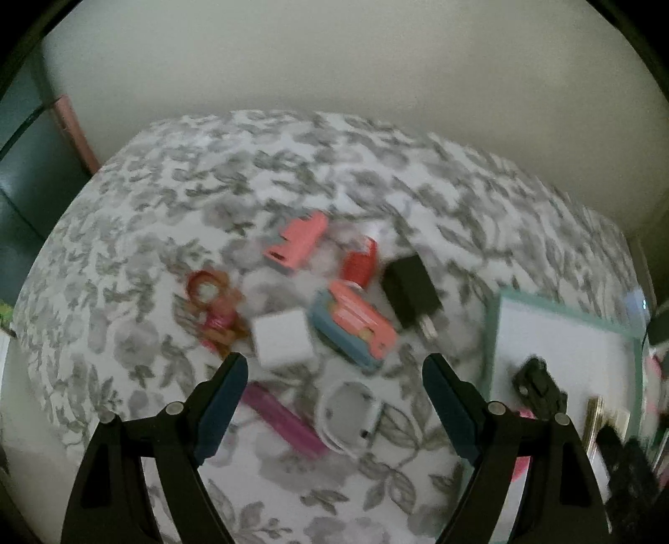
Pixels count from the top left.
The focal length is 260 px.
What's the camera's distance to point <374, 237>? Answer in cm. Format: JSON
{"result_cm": 24.5}
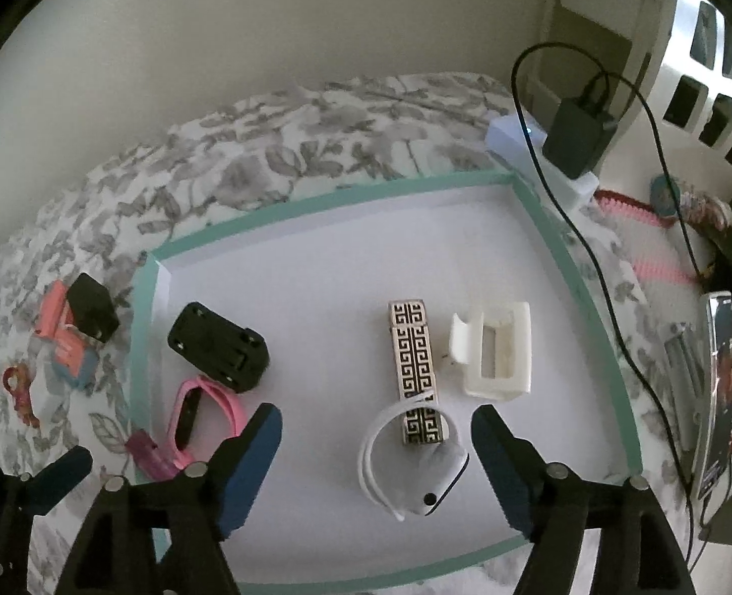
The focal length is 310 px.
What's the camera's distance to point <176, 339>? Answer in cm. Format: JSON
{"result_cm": 16.4}
